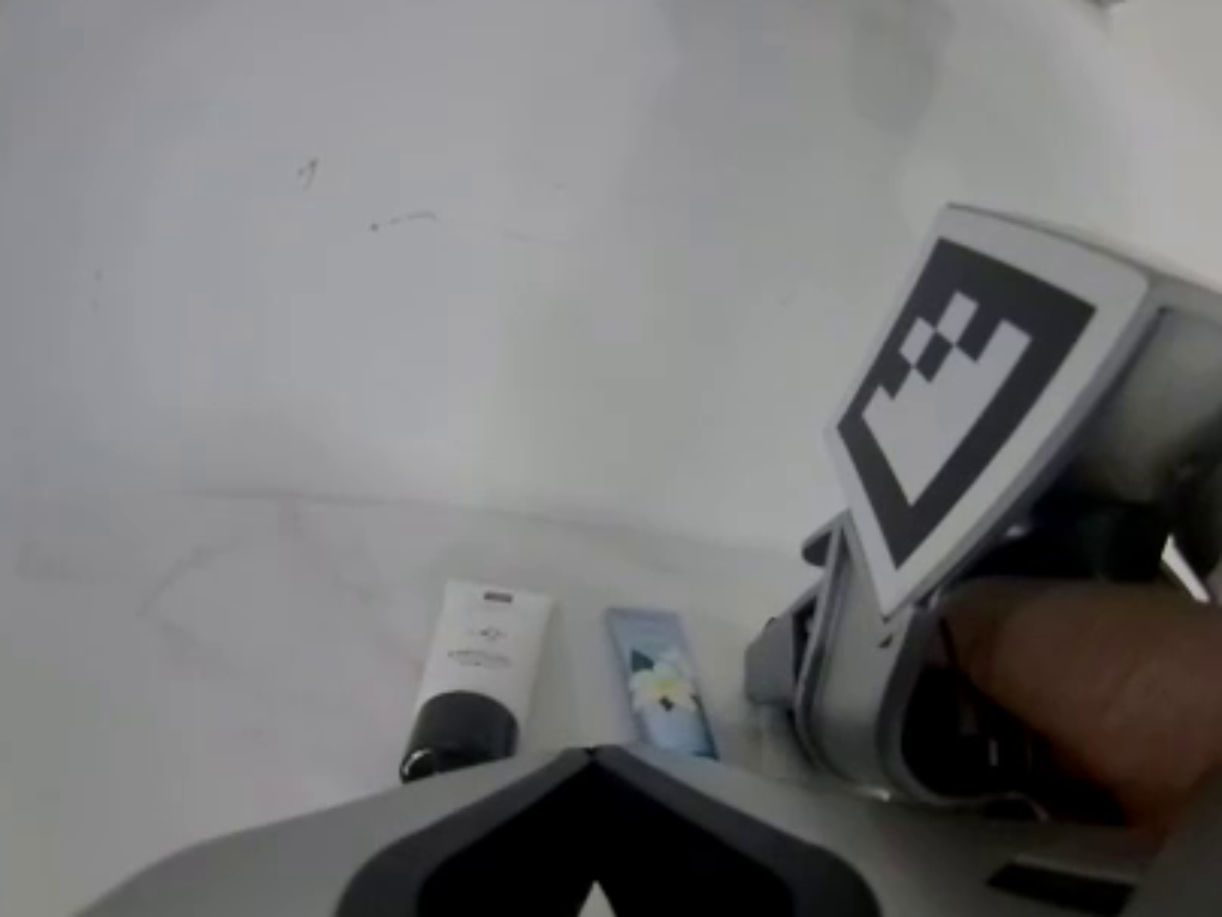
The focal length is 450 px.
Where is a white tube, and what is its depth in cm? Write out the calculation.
Position in the image: (479, 673)
Edge pixels: (425, 675), (528, 701)
Apparent size = √((528 - 425)² + (701 - 675)²) = 106 px
Real size ≈ 3.5 cm
Depth = focal length × real size / apparent size = 450 × 3.5 / 106 = 14.9 cm
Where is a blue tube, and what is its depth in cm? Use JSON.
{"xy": [660, 679], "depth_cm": 16.9}
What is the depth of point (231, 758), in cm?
12.0
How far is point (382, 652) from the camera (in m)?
0.177
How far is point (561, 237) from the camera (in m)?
0.240
